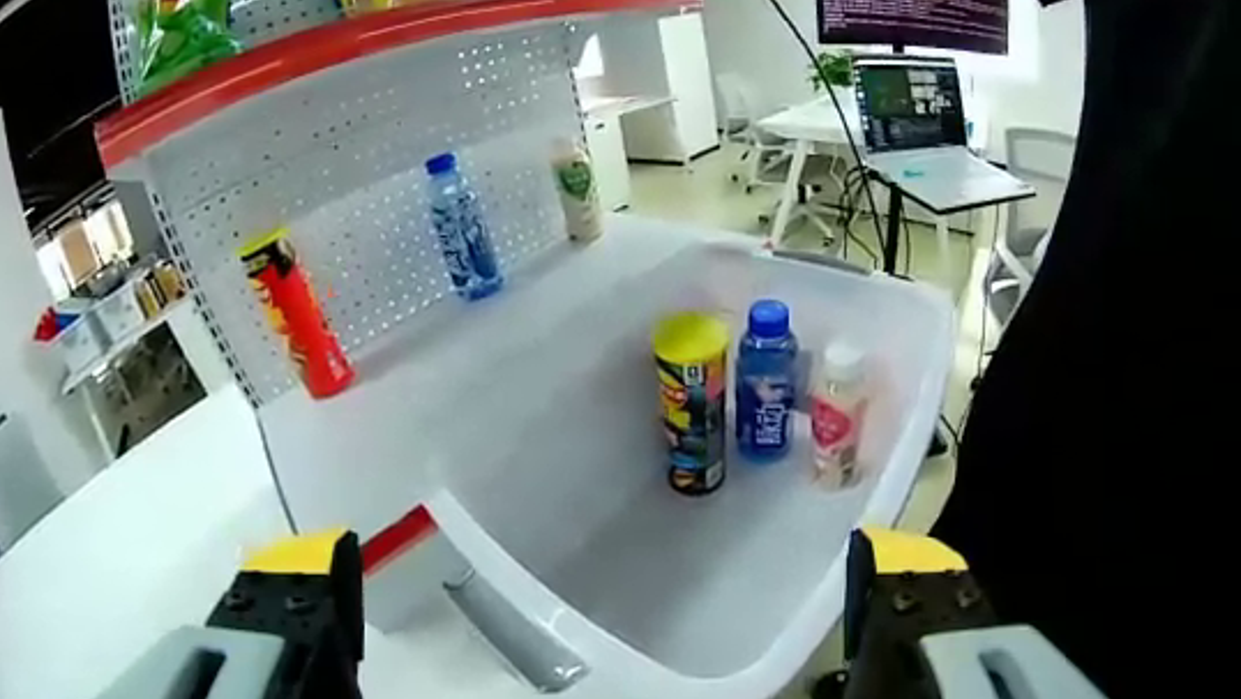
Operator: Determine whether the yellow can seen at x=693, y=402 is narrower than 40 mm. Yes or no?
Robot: No
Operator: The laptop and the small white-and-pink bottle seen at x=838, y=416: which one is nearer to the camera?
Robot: The small white-and-pink bottle
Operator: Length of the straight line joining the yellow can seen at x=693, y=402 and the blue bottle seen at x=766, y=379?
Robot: ~84 mm
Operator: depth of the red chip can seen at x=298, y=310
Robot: ~476 mm
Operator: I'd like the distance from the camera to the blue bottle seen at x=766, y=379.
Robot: ~460 mm
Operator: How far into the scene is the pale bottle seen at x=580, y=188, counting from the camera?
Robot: ~754 mm
